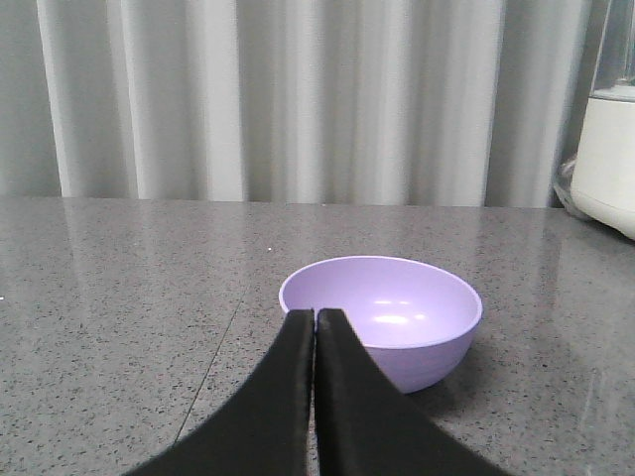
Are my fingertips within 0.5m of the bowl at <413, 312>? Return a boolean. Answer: True
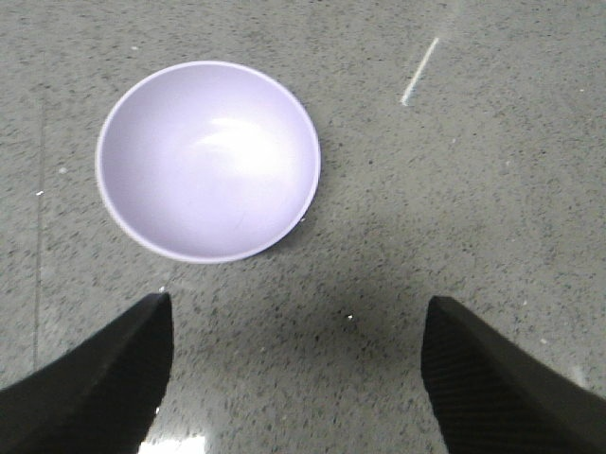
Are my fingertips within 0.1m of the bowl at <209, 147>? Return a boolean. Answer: False
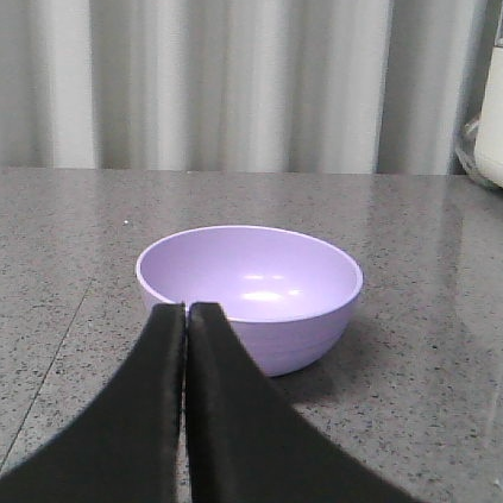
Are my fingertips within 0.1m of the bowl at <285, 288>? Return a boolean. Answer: False
